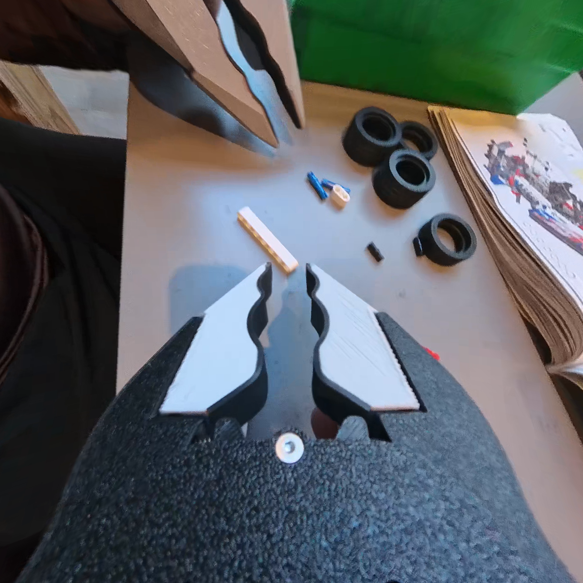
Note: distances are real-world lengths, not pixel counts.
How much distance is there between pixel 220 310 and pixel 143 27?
0.154 m

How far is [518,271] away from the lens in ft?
0.645

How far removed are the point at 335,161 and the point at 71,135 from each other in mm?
301

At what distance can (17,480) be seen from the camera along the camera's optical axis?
0.168 m

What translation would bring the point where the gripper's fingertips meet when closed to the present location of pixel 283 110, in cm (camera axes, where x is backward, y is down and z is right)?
(-5.9, -14.3, -0.7)

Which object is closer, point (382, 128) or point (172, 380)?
point (172, 380)

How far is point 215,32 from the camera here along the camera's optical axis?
0.135m

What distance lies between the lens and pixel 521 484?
15.9 centimetres

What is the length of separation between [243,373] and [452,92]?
1.118 ft

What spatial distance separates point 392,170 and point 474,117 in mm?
149

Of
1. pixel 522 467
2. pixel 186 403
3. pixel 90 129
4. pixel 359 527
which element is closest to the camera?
pixel 359 527

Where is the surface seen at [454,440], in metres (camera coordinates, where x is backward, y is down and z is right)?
(-0.057, 0.035, 0.038)

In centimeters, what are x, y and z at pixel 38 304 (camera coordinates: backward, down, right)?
(-20.2, 1.1, -20.9)

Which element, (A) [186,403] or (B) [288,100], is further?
(B) [288,100]

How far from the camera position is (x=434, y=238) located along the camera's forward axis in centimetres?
18.7

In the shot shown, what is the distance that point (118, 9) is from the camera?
124 millimetres

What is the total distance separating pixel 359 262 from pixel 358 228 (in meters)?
0.030

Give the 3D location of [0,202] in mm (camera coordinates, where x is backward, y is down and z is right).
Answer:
(-206, -75, -245)

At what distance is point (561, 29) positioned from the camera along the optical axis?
0.656 feet

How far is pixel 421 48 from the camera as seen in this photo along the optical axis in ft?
0.683

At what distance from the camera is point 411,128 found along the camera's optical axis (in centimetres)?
22.3

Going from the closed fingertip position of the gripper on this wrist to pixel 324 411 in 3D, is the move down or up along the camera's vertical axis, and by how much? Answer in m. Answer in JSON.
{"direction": "down", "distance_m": 0.052}

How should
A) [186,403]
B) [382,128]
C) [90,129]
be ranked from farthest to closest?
1. [90,129]
2. [382,128]
3. [186,403]

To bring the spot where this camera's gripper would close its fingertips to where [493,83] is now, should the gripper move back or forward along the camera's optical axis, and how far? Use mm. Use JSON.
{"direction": "forward", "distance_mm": 90}

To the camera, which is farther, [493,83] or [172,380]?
[493,83]

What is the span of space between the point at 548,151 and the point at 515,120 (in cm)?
4.8

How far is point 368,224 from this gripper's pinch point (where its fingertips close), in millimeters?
85
